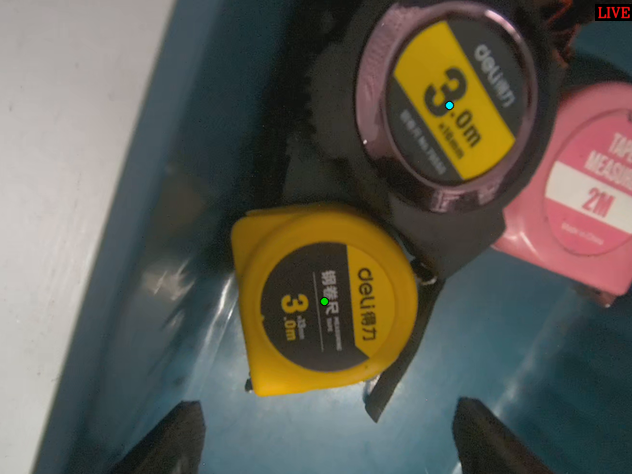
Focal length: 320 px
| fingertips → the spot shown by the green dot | 34 millimetres |
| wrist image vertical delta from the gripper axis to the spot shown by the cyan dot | up: 77 millimetres |
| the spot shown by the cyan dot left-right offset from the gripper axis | right: 32 millimetres |
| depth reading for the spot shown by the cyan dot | 73 millimetres |
